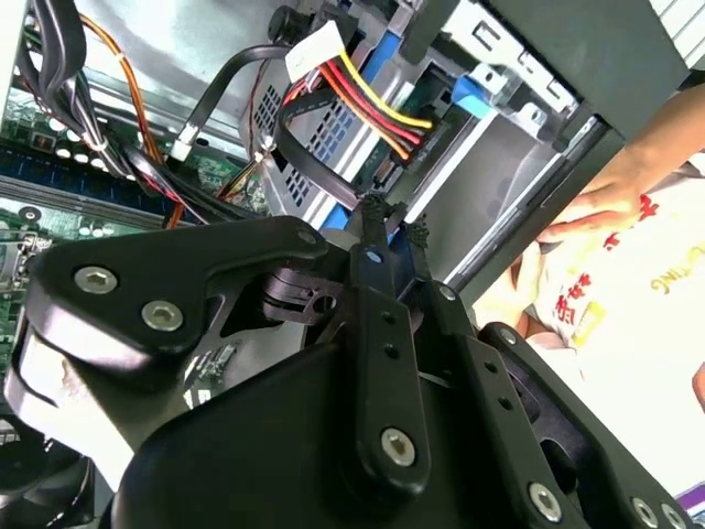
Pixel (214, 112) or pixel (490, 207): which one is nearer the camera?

pixel (490, 207)

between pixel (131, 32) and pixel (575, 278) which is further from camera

pixel (575, 278)

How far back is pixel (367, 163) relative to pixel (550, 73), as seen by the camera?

approximately 0.028 m

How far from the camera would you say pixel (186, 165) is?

approximately 0.294 m

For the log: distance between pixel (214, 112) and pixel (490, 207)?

approximately 0.190 m

